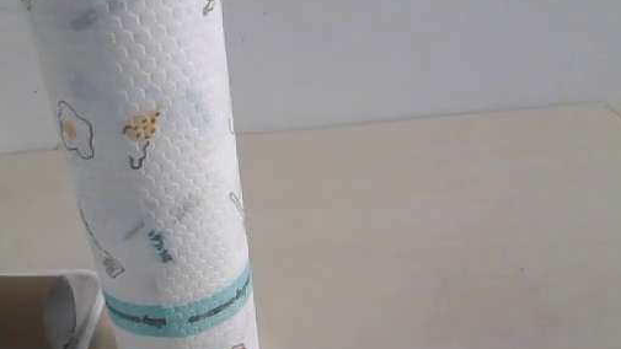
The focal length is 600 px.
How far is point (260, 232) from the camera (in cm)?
50.6
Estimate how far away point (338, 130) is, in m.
0.669
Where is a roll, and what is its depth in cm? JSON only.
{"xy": [132, 60], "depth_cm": 23.6}
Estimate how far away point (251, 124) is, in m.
0.675
